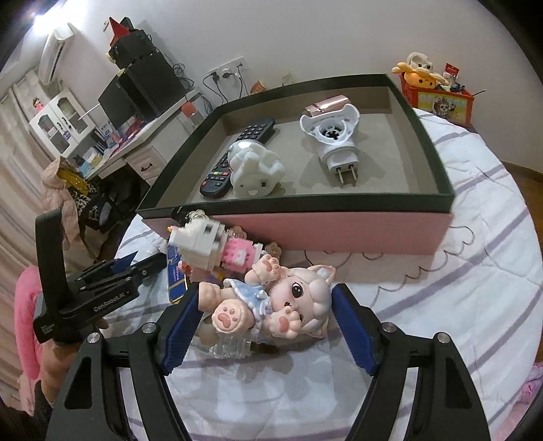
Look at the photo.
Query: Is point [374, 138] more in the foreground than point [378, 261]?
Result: Nope
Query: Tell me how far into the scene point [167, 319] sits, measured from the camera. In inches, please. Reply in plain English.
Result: The camera's distance to point [167, 319] comes out to 2.9 inches.
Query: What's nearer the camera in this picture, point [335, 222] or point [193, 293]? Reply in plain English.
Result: Comparing how far point [335, 222] and point [193, 293] are from the camera, the nearer is point [193, 293].
